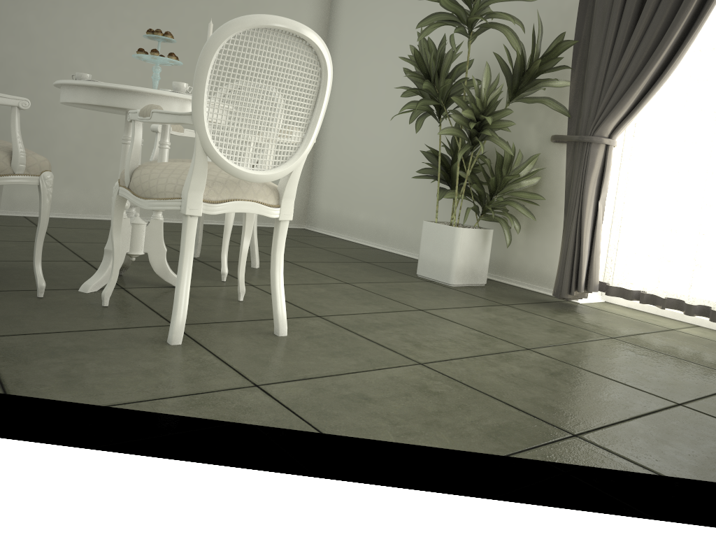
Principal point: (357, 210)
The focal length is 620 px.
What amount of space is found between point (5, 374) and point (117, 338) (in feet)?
1.36

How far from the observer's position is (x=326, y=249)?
15.3 feet

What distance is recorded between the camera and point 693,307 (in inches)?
120

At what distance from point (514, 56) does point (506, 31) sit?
717mm

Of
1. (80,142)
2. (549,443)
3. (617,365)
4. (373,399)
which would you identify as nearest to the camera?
(549,443)

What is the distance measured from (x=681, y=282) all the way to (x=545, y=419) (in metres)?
1.88

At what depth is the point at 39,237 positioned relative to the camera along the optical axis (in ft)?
7.54

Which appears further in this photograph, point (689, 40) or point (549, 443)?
point (689, 40)

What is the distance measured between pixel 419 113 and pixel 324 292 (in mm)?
1669

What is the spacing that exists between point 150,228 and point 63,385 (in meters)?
1.23

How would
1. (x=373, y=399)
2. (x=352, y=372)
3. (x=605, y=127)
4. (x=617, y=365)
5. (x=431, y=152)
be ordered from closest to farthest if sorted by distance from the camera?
(x=373, y=399) → (x=352, y=372) → (x=617, y=365) → (x=605, y=127) → (x=431, y=152)

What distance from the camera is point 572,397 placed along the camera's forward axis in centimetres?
191

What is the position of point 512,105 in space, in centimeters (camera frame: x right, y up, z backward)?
(103, 70, -411)

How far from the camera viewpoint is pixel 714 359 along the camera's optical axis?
262 centimetres

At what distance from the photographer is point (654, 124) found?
3.27 metres

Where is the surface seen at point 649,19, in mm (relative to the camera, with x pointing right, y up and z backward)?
(1472, 963, -3113)

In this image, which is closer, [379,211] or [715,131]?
[715,131]

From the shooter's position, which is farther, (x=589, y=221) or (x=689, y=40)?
(x=589, y=221)

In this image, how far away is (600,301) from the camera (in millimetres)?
3754

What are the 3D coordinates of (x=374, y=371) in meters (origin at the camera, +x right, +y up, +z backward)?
(0.05, -0.50, -1.93)

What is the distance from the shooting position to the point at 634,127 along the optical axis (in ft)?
12.1

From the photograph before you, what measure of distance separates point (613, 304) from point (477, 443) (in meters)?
2.56

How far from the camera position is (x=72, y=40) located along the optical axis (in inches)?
180
